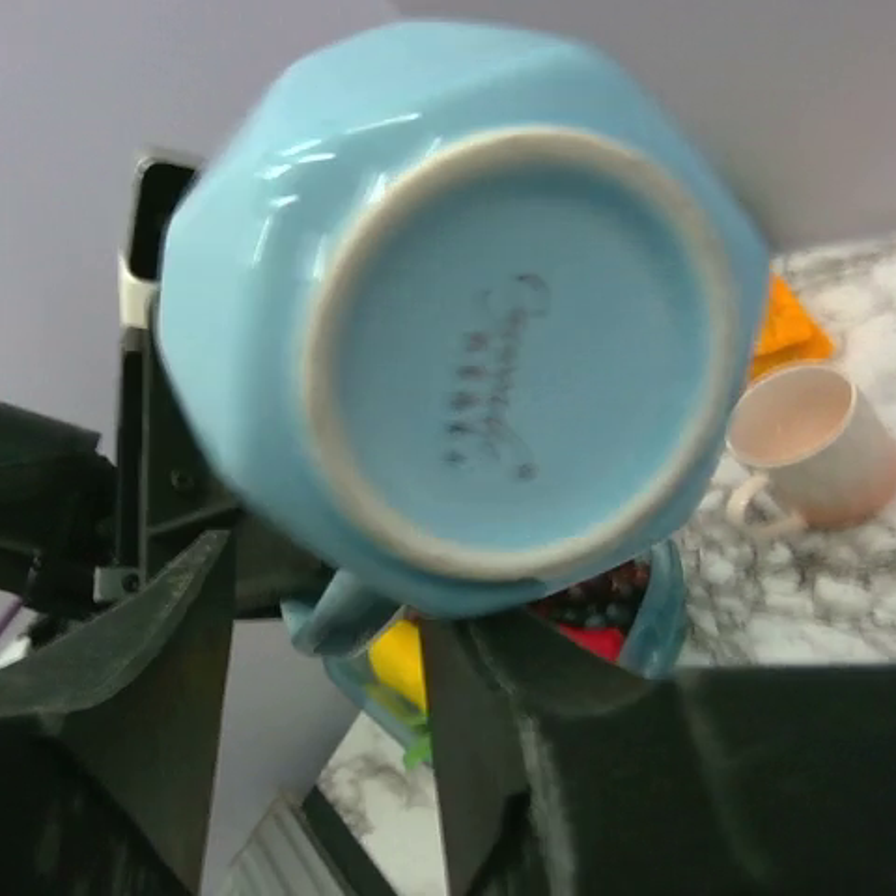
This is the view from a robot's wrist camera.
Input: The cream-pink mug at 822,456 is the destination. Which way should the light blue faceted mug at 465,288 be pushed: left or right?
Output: Right
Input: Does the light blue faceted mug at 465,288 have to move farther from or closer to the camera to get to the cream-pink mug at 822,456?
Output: Farther
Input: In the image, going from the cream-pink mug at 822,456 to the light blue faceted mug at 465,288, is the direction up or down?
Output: Up
